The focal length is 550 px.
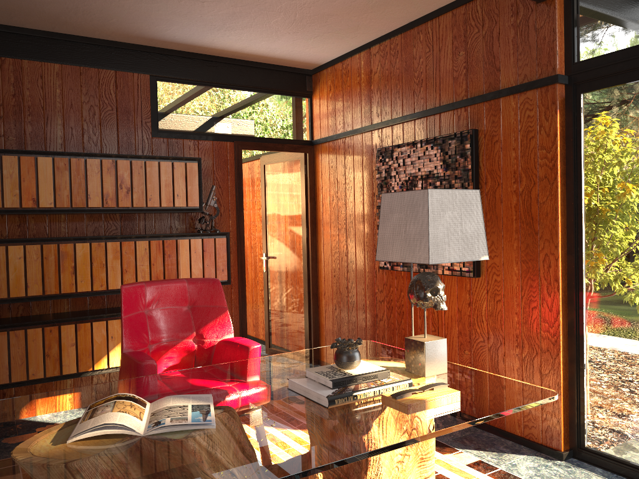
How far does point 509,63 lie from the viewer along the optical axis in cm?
305

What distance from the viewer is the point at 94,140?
3869 mm

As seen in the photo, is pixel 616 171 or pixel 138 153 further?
pixel 138 153

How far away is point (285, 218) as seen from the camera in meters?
5.08

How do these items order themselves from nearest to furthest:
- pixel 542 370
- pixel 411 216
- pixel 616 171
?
pixel 411 216 → pixel 616 171 → pixel 542 370

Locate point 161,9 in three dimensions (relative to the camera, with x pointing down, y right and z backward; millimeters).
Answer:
(-1401, -961, -3361)

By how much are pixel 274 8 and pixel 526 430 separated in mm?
2866

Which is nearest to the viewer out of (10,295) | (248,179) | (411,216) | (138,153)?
(411,216)

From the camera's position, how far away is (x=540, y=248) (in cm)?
292

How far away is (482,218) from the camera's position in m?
2.16

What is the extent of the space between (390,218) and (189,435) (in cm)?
109

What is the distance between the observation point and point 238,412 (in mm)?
1820

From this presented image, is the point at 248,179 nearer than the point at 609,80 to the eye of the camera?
No

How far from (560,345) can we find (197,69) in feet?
10.5

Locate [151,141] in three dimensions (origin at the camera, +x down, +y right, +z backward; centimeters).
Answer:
(-72, -124, -408)

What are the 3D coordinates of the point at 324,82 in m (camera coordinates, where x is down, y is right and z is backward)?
(-1.32, 0.04, -4.64)

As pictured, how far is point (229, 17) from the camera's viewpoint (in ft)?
11.6

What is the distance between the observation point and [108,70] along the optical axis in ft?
12.8

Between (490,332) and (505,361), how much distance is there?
0.18 meters

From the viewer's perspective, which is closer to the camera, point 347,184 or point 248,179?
point 347,184

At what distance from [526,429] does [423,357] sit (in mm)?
1272

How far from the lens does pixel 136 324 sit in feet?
9.46

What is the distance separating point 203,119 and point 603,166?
2.86m
